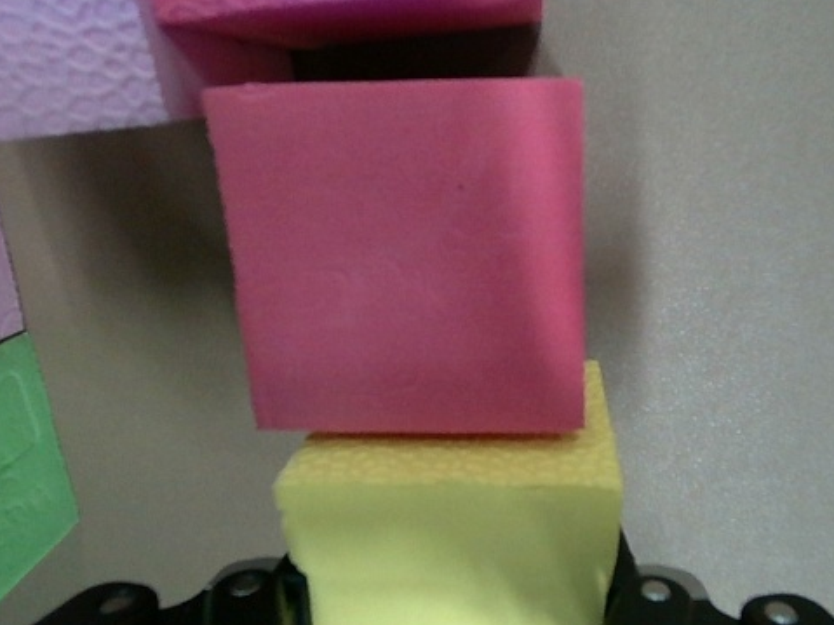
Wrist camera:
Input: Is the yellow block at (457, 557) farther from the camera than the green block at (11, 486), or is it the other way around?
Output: My answer is the green block.
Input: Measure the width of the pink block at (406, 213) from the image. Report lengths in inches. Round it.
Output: About 2 inches across.
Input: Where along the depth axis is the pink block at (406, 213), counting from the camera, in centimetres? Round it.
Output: About 11 centimetres from the camera.
